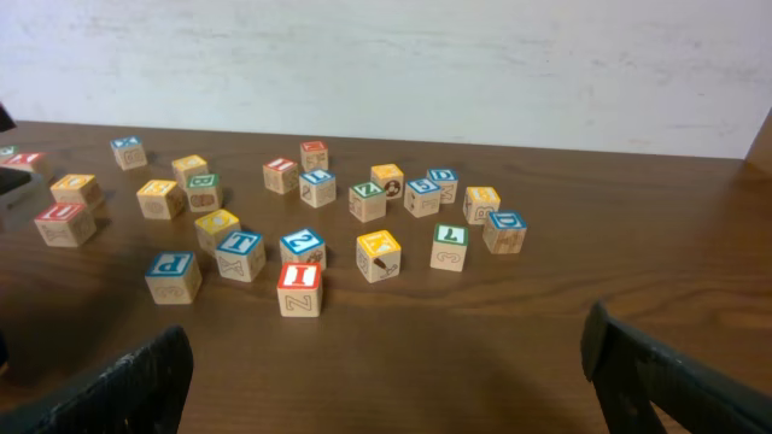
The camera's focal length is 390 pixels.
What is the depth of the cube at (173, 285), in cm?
30.7
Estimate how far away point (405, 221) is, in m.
0.423
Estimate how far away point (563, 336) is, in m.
0.300
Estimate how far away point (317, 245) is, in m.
0.333
